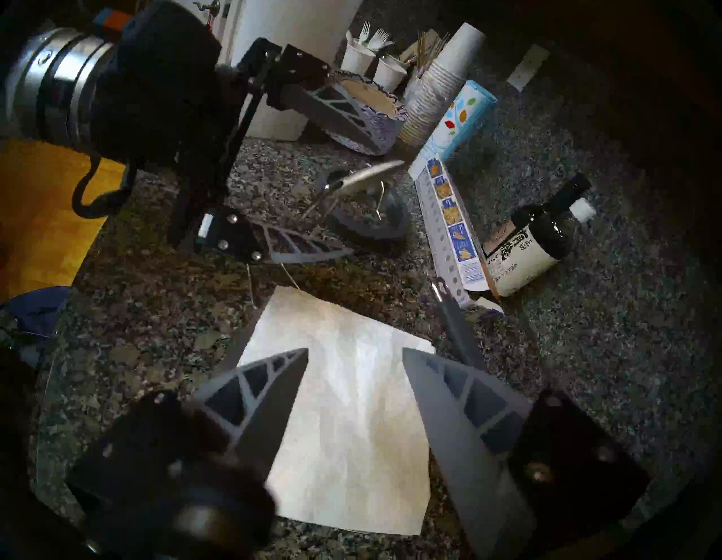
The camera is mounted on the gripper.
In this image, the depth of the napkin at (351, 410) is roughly 21.5 centimetres.
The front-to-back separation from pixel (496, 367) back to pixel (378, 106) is 17.2 centimetres.
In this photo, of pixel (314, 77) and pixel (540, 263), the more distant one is pixel (540, 263).
